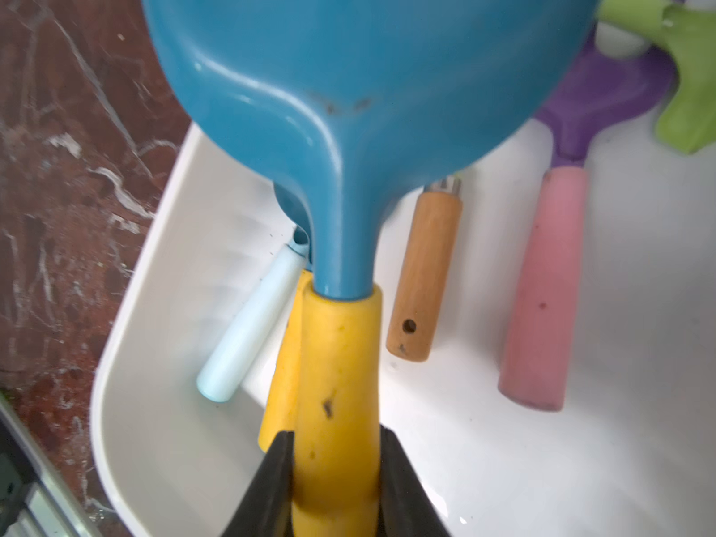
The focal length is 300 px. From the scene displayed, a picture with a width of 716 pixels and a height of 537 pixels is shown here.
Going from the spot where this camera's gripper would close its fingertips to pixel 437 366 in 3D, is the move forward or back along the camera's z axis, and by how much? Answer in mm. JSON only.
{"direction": "forward", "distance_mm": 75}

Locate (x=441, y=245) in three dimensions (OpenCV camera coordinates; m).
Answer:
(0.040, -0.010, 0.152)

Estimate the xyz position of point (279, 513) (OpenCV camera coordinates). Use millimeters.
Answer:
(-18, 51, 66)

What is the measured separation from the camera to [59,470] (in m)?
0.24

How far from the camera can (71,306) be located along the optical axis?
0.25 metres

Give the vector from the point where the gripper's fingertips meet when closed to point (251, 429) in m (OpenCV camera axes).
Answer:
(-0.060, 0.044, 0.091)

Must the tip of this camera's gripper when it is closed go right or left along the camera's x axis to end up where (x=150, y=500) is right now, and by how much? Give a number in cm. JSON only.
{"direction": "left", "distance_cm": 9.3}

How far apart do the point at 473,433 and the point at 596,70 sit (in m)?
0.18

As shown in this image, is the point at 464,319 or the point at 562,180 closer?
the point at 562,180

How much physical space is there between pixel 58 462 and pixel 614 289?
42.1 cm

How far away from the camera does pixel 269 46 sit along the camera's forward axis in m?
0.05

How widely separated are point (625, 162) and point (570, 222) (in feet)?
0.15

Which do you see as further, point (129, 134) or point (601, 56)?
point (129, 134)

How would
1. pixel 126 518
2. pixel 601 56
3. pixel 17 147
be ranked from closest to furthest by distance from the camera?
pixel 126 518 → pixel 601 56 → pixel 17 147

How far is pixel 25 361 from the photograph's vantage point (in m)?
0.26

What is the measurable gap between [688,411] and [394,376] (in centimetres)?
12.2

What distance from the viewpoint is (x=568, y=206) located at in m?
0.14

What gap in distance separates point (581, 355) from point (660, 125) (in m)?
0.10

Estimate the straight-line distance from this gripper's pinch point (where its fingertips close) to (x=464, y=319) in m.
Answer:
0.10

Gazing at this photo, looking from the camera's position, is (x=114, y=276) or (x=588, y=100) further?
(x=114, y=276)

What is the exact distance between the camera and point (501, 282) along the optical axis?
16.4cm

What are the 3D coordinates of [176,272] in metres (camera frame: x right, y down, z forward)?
(-0.096, 0.002, 0.152)

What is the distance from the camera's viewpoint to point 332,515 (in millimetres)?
66

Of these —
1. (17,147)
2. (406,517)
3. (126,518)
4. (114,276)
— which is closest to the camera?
(406,517)

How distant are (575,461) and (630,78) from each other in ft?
0.55

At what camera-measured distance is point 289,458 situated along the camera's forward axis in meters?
0.08

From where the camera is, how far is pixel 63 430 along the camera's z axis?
0.792 ft
